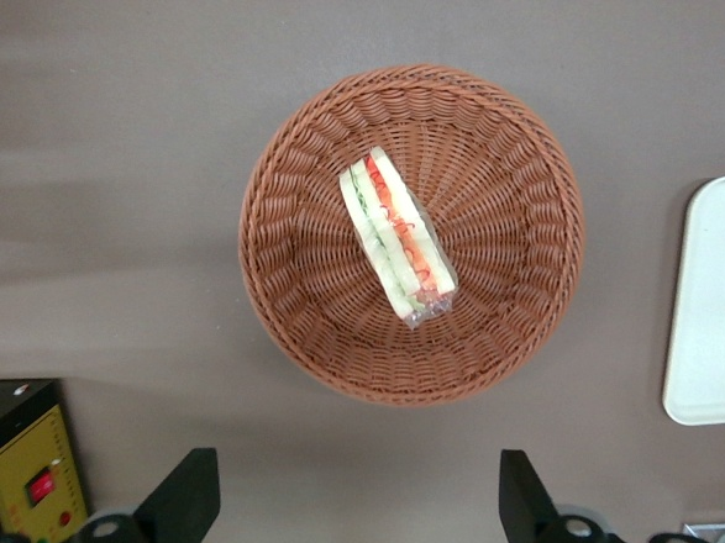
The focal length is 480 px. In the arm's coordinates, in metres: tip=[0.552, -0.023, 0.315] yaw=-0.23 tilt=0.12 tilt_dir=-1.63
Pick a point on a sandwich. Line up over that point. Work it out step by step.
Sandwich: pixel (399, 236)
Where the gripper would land: (377, 270)
Gap right in the image ≈ 0.020 m
Gap up in the image ≈ 0.043 m
Image right, in the arm's axes = (cos(yaw), sin(yaw)) = (cos(-0.23), sin(-0.23)) = (0.974, -0.228)
Image up, in the arm's axes = (-sin(yaw), cos(yaw)) = (0.228, 0.974)
Move = gap right · image right + gap up · image up = 0.020 · (0.974, -0.228) + 0.043 · (0.228, 0.974) = (0.029, 0.037) m
New position = tip + move = (0.552, -0.023) + (0.029, 0.037) = (0.581, 0.014) m
Length of the move = √(0.029² + 0.037²) = 0.047 m
Lined up already (within 0.02 m)? 0.047 ≥ 0.02, so no
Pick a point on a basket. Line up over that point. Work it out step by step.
Basket: pixel (518, 310)
Where the gripper would land: (377, 270)
Gap right in the image ≈ 0.134 m
Gap up in the image ≈ -0.040 m
Image right, in the arm's axes = (cos(yaw), sin(yaw)) = (cos(-0.23), sin(-0.23)) = (0.974, -0.228)
Image up, in the arm's axes = (-sin(yaw), cos(yaw)) = (0.228, 0.974)
Move = gap right · image right + gap up · image up = 0.134 · (0.974, -0.228) + (-0.040) · (0.228, 0.974) = (0.121, -0.070) m
New position = tip + move = (0.552, -0.023) + (0.121, -0.070) = (0.673, -0.093) m
Length of the move = √(0.121² + (-0.070)²) = 0.140 m
Lined up already (within 0.02 m)? 0.140 ≥ 0.02, so no
